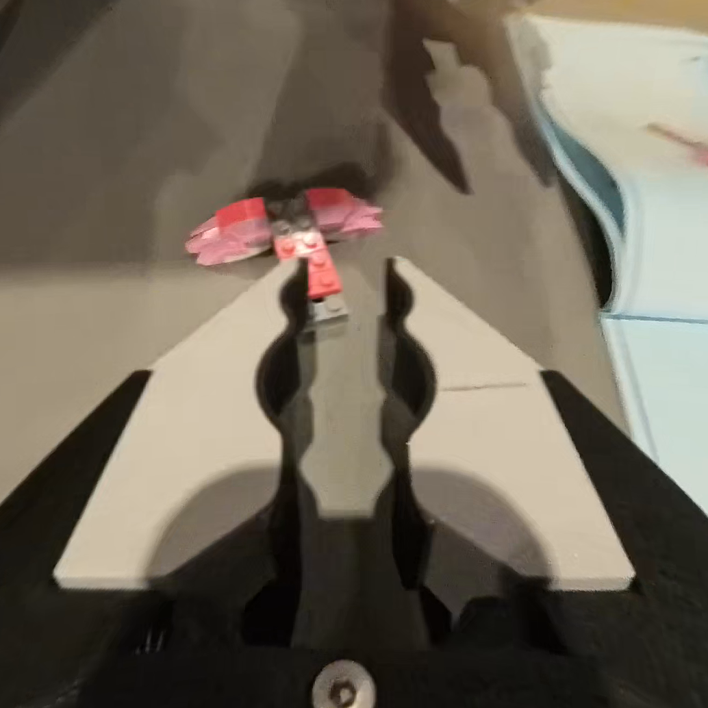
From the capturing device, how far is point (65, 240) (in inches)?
7.23

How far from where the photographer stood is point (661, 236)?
184mm

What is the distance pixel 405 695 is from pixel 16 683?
0.038 metres

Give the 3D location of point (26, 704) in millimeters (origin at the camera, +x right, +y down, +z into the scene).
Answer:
(-31, 33, 55)

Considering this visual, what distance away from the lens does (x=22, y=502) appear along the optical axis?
2.91 inches

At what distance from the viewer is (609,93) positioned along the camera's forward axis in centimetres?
25.7

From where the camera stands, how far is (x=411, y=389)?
10.7 centimetres

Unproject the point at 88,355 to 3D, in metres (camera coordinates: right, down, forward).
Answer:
(-0.081, -0.001, 0.168)

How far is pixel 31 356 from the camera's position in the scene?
0.542ft

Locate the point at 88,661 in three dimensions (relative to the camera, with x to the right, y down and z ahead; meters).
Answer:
(-0.027, 0.031, 0.059)

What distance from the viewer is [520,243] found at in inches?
8.28

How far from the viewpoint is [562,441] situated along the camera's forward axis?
0.083 metres

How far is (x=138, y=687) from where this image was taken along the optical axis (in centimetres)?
5.3
